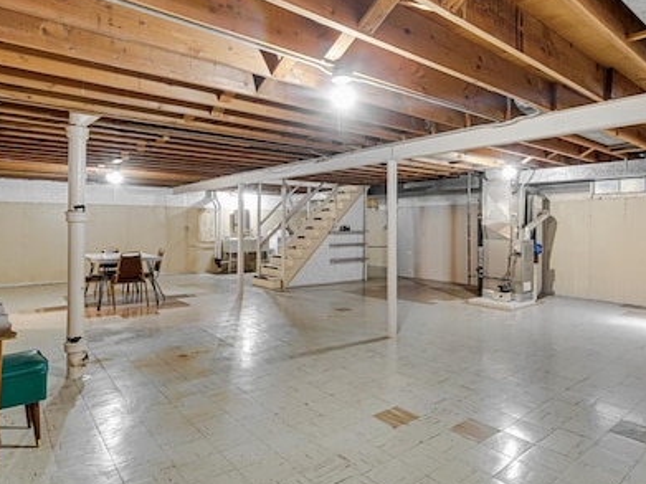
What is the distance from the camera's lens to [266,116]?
405cm

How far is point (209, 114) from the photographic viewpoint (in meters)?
3.93

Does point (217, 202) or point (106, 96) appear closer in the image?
point (106, 96)

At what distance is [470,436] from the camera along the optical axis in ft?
8.67

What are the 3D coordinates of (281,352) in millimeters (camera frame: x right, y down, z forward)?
(-384, 1132, 4607)

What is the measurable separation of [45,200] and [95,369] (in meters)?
7.50

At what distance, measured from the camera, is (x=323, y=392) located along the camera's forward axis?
3491 mm

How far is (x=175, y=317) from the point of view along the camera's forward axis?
6404mm

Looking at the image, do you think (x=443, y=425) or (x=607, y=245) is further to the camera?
(x=607, y=245)

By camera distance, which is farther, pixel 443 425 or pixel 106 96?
pixel 106 96

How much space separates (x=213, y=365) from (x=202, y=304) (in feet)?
10.7

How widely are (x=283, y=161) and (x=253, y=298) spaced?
8.51ft

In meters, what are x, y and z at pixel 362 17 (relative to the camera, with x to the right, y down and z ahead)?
(0.20, -1.08, 2.01)

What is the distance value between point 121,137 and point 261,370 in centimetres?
333

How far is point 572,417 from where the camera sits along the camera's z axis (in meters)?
2.82

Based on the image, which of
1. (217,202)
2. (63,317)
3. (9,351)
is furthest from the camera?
(217,202)

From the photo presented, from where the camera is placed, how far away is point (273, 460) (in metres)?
2.55

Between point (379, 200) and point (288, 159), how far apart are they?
5.27m

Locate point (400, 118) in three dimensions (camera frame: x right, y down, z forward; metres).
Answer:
(0.79, -1.23, 4.17)

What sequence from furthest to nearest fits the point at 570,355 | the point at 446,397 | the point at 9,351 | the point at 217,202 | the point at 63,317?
1. the point at 217,202
2. the point at 63,317
3. the point at 9,351
4. the point at 570,355
5. the point at 446,397

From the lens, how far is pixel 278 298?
7.93 meters

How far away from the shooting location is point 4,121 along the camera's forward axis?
482 cm

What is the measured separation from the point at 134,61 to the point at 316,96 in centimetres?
132
